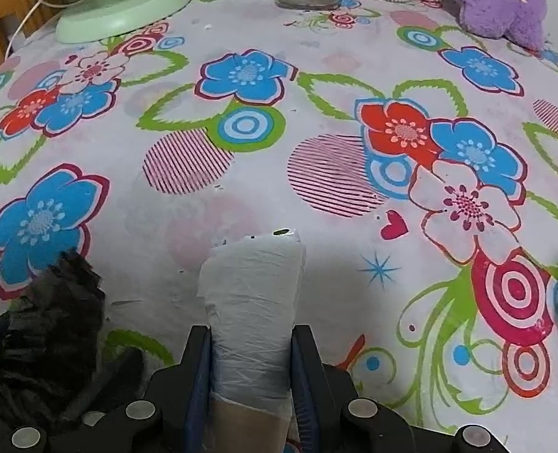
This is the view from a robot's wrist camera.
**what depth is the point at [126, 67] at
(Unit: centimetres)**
approximately 29.0 cm

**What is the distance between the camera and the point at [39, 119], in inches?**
approximately 9.9 in

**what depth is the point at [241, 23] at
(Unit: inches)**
approximately 13.3 in

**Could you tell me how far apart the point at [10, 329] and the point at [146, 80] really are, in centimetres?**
approximately 22.5 cm

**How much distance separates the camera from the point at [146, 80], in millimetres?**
approximately 273 mm

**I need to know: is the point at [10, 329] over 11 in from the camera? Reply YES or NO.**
NO

